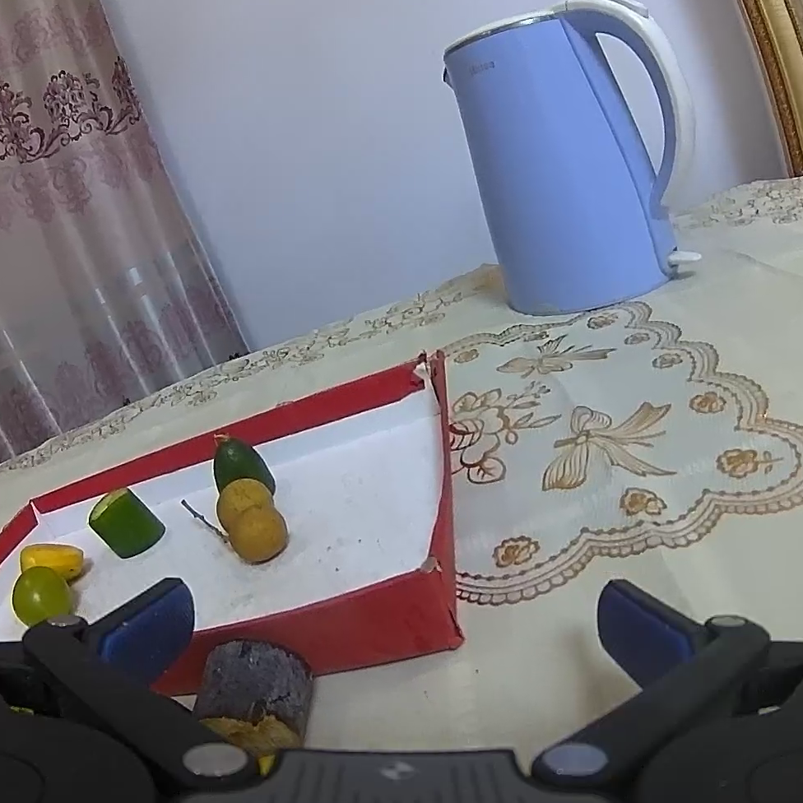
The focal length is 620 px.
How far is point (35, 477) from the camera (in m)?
0.60
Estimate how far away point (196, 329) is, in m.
1.42
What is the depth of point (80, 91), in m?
1.11
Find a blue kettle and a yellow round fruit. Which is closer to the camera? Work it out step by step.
Blue kettle: at (571, 189), depth: about 41.1 cm
Yellow round fruit: at (247, 494), depth: about 29.9 cm
Depths: 29.9 < 41.1
Closer: yellow round fruit
